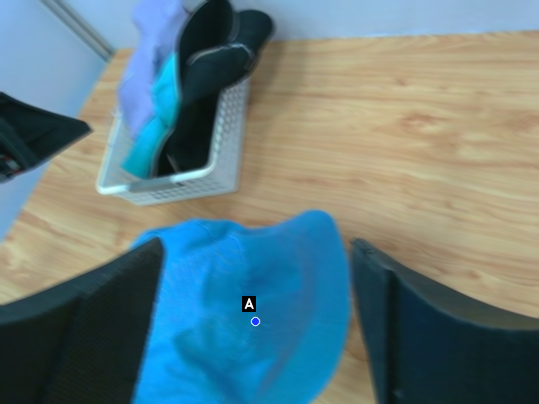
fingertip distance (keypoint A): 4.1 inches.
